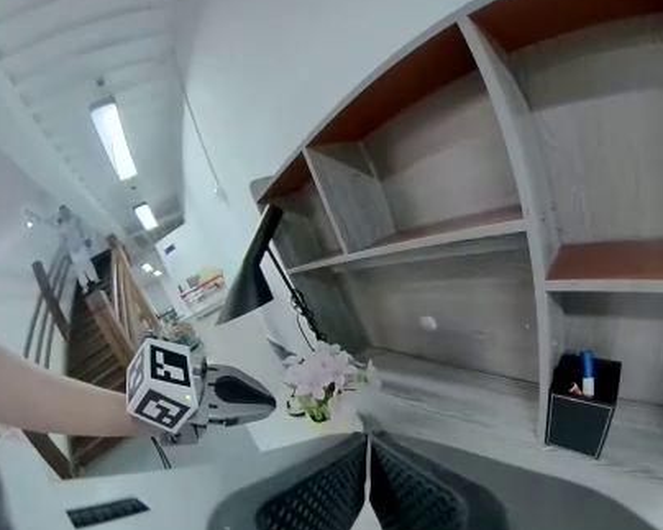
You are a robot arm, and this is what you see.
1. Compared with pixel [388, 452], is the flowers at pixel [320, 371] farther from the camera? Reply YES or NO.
YES
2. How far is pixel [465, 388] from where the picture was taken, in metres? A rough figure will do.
0.43 m
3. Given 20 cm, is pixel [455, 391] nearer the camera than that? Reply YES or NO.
NO
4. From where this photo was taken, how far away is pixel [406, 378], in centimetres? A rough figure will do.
55 cm
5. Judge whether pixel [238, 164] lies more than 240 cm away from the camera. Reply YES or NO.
NO
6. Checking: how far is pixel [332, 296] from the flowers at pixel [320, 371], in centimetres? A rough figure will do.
35 cm
